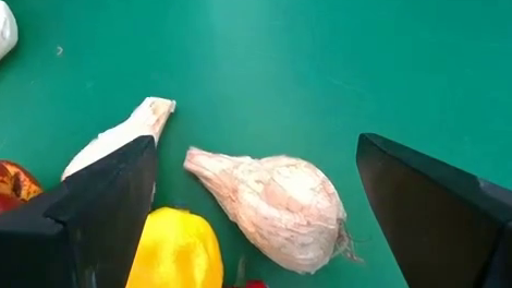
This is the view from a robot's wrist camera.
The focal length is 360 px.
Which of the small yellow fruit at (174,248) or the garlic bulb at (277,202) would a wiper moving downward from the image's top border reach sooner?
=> The garlic bulb
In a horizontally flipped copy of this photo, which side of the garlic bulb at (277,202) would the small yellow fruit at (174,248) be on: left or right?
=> Right
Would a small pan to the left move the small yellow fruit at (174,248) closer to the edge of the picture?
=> No
